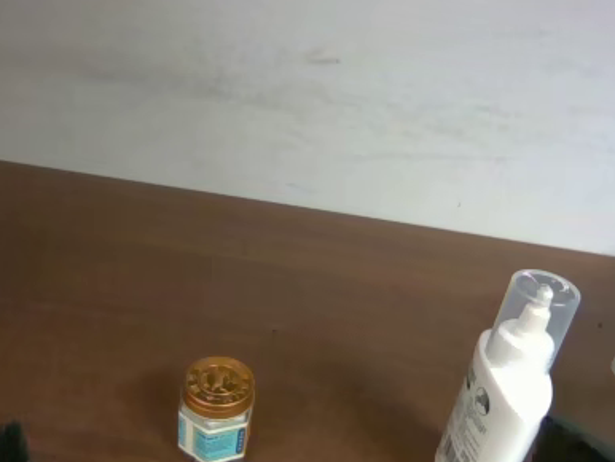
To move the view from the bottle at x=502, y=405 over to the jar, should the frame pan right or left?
Left.

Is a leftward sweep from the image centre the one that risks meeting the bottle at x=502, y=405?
No.

